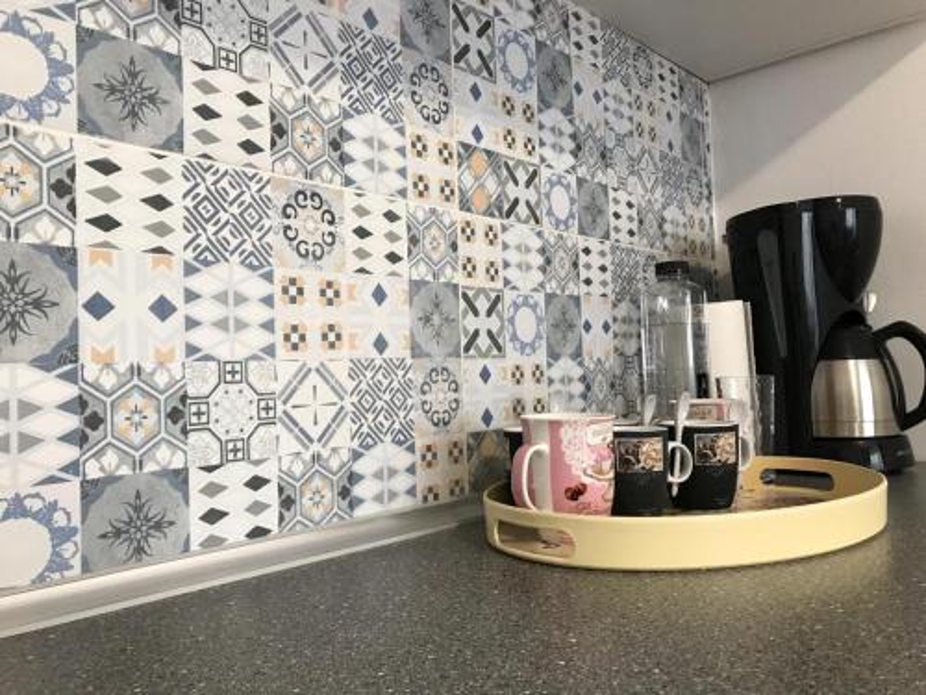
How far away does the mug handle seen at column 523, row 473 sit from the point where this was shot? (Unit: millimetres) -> I'd estimate 1184mm.
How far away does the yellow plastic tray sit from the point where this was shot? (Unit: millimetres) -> I'd estimate 1107mm.
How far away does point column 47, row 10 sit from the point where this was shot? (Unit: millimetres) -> I'd estimate 1066mm.
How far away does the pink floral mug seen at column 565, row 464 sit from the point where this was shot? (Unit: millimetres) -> I'd estimate 1177mm.
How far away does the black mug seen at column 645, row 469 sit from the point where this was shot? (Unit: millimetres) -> I'd estimate 1201mm.
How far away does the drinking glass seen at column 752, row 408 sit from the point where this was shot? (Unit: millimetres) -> I'd estimate 1510mm.
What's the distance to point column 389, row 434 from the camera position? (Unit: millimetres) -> About 1295mm from the camera.
